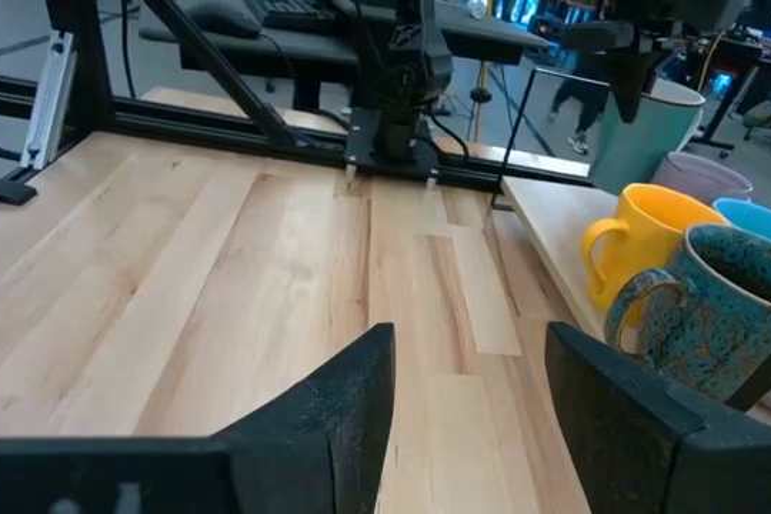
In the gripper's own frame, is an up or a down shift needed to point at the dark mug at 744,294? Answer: Down.
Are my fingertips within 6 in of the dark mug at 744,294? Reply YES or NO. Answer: NO.
